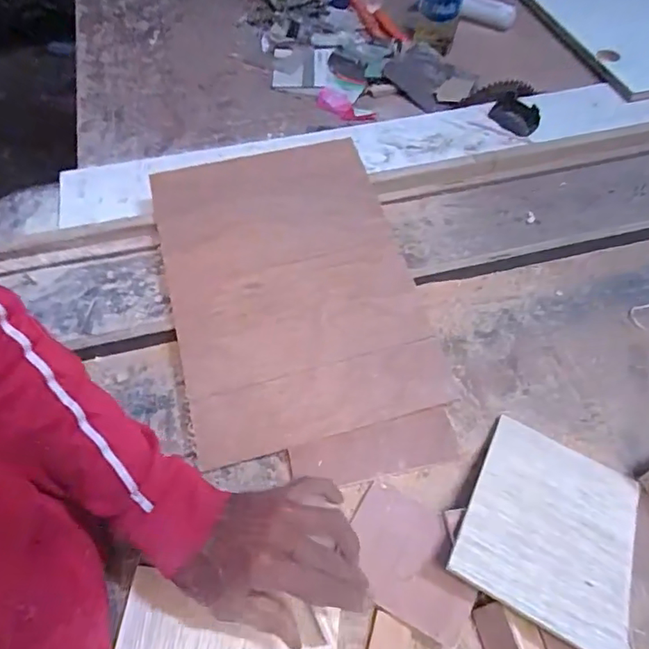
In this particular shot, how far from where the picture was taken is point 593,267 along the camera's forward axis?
1.972 ft

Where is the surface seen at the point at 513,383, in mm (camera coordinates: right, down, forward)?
(190, 59, 523)

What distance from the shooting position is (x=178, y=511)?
1.136ft

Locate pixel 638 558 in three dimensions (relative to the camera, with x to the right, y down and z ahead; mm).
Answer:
(260, 194, 430)

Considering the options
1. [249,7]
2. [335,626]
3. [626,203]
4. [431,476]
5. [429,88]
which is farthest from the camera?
[249,7]

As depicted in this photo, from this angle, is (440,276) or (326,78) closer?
(440,276)

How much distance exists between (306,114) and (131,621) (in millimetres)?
671

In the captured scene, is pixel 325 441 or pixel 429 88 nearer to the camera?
pixel 325 441

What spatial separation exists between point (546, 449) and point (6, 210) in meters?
0.69

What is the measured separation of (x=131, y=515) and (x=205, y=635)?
0.14 meters

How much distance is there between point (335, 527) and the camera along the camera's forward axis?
372 mm

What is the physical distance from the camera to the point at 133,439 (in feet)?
1.21

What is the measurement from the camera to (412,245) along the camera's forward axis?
1.997 ft

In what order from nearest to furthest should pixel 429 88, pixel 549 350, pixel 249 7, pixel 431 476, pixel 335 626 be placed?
pixel 335 626, pixel 431 476, pixel 549 350, pixel 429 88, pixel 249 7

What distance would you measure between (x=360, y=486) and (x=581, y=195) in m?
0.45

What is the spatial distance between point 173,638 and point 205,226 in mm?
399

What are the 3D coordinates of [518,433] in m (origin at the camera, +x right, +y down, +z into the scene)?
(0.181, 0.102, 0.484)

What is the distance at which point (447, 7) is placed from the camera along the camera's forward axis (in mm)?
765

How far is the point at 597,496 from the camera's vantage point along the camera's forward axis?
0.44m

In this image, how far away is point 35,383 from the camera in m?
0.32

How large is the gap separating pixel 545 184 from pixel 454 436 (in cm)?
35.9

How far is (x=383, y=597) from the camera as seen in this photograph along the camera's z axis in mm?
411

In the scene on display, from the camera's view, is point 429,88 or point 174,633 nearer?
point 174,633
